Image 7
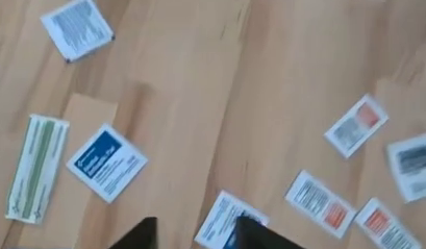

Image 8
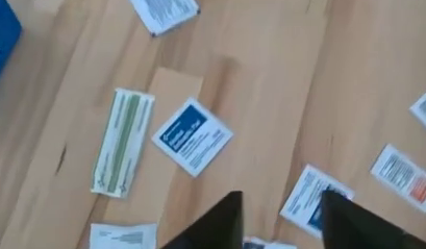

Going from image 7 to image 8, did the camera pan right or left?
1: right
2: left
2: left
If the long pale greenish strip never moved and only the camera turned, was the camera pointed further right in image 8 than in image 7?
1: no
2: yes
1: no
